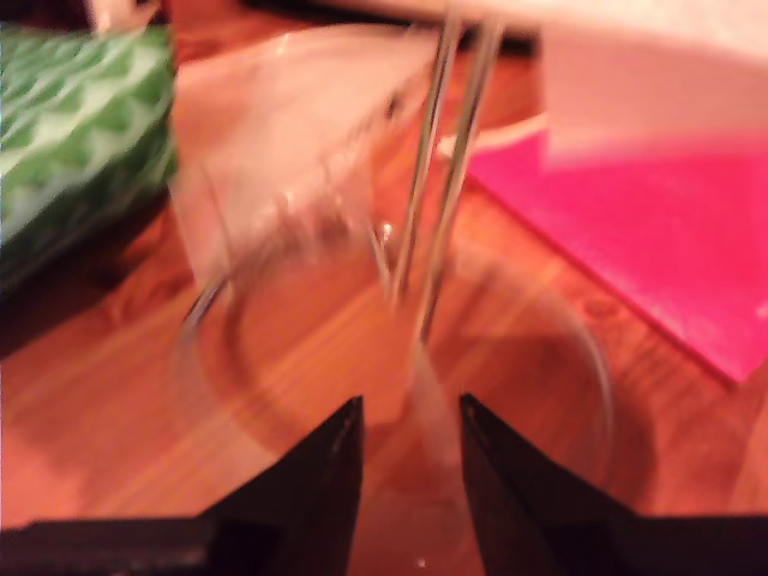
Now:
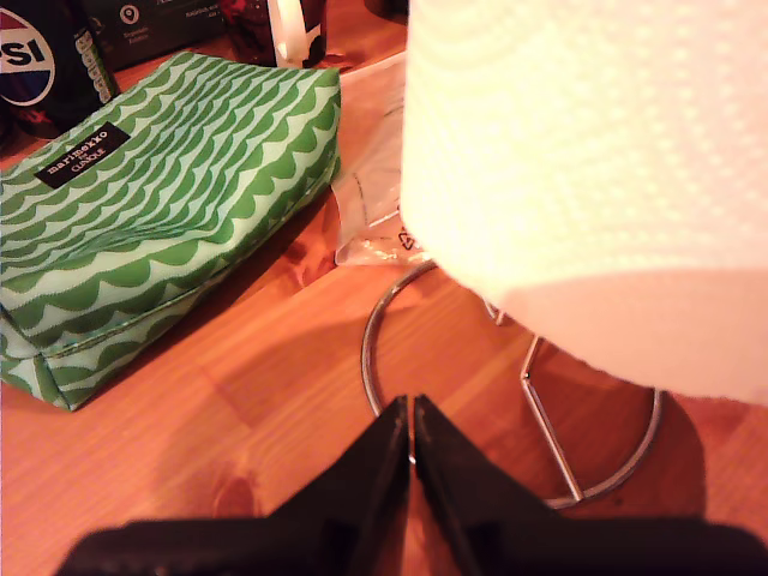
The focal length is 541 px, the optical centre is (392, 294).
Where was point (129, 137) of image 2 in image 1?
out of view
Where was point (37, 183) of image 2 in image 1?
out of view
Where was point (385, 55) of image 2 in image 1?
[249, 44]
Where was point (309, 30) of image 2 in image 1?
[140, 2]
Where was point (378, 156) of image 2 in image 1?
[237, 155]
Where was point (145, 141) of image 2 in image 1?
out of view
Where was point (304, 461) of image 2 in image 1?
out of view
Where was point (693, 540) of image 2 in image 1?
on the gripper
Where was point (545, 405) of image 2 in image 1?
hidden
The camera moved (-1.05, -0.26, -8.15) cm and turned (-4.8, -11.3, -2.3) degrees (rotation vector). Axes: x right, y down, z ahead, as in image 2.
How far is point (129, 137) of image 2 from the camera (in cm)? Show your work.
Match in image 1: out of view, so can't triangulate
Estimated depth: about 32.5 cm
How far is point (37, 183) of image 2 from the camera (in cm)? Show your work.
Match in image 1: out of view, so can't triangulate
Estimated depth: about 30.2 cm
